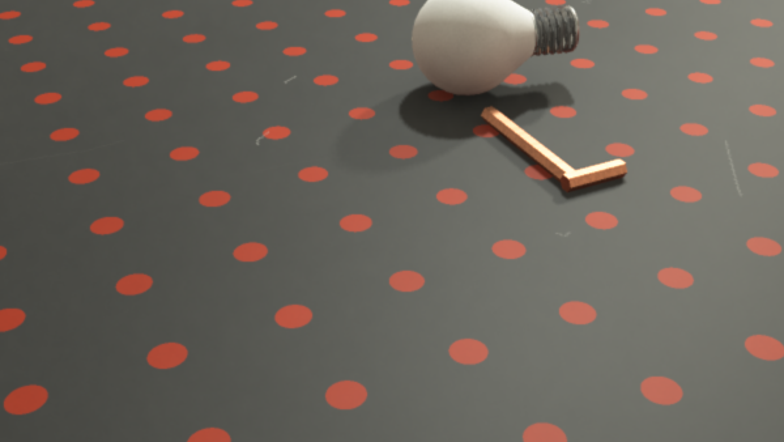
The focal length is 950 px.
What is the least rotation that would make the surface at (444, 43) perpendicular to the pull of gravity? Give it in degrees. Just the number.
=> 74
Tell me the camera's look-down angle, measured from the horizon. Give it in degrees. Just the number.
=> 33
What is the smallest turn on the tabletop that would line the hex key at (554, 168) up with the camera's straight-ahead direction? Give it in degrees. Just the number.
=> 25
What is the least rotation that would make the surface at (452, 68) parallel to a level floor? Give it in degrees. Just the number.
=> 80
